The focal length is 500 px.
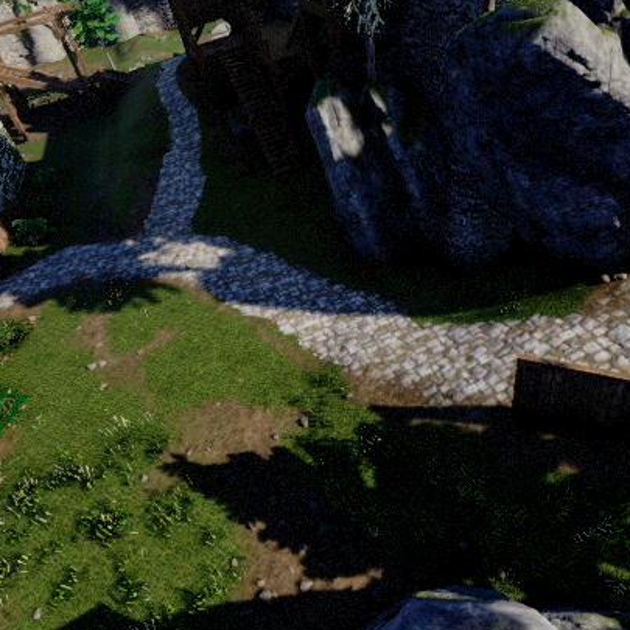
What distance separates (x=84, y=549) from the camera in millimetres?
12816

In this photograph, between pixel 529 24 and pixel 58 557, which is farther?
pixel 58 557

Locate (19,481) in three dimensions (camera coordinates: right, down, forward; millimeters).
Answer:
(-8982, 5004, 14855)

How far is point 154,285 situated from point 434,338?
39.9 feet

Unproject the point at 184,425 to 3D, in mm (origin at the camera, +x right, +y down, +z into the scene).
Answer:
(-4085, 3377, 15390)

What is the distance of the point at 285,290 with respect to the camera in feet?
63.1

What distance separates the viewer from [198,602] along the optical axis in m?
11.3

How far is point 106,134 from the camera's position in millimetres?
35316

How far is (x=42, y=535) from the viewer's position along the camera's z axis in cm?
1330

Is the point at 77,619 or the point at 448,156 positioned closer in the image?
the point at 77,619

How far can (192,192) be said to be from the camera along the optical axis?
2583 cm

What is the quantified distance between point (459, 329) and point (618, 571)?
6.80m

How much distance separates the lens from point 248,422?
49.4 ft

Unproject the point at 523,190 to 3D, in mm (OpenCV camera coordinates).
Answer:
(5300, -3226, 12927)

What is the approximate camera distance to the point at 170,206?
83.5 feet

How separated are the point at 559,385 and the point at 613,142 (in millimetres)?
5488

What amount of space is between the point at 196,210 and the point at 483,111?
16.0m

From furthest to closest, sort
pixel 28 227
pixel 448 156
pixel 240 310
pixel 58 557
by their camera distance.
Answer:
1. pixel 28 227
2. pixel 240 310
3. pixel 448 156
4. pixel 58 557

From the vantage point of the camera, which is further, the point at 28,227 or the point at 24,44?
the point at 24,44

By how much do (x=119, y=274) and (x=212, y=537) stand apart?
13.8 m

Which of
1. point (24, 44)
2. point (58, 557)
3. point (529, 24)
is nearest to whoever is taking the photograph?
point (529, 24)

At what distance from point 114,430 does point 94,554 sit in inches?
157

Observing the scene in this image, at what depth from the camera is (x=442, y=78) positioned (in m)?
16.7
